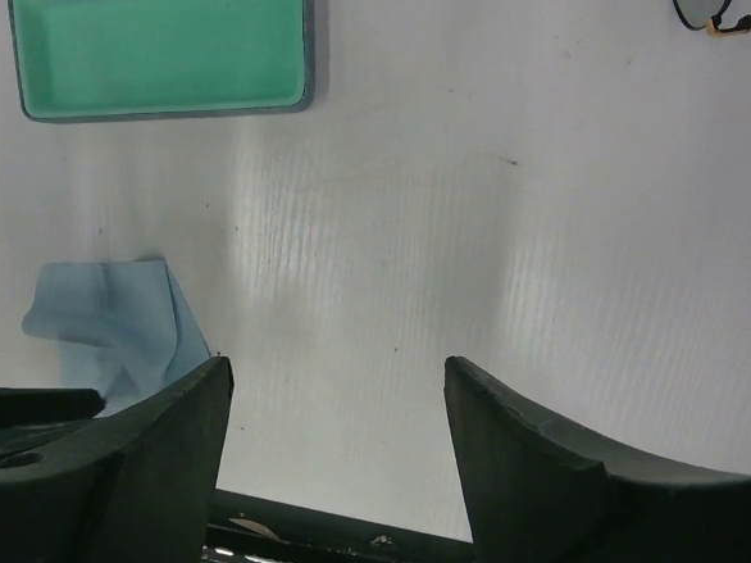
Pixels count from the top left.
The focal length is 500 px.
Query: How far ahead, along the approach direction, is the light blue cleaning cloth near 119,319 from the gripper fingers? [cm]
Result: About 10.3 cm, forward only.
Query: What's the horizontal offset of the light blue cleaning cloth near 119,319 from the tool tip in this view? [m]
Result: Best guess: 0.132 m left.
